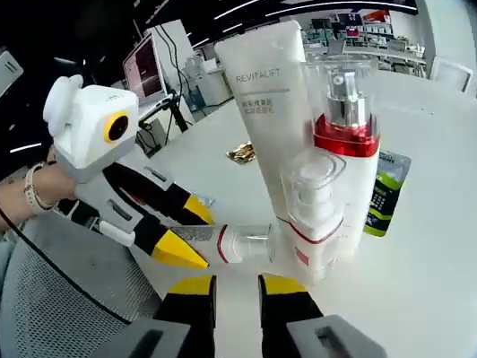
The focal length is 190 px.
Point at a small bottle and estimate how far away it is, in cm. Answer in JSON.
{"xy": [225, 244], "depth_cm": 14.6}
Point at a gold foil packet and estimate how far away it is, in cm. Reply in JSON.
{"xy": [243, 154], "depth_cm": 35.3}
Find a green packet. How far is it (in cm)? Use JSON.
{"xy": [393, 164], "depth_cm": 20.3}
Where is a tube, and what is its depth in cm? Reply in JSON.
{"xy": [263, 58], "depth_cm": 8.7}
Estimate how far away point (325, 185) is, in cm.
8.2
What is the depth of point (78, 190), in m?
0.114
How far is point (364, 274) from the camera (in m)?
0.134
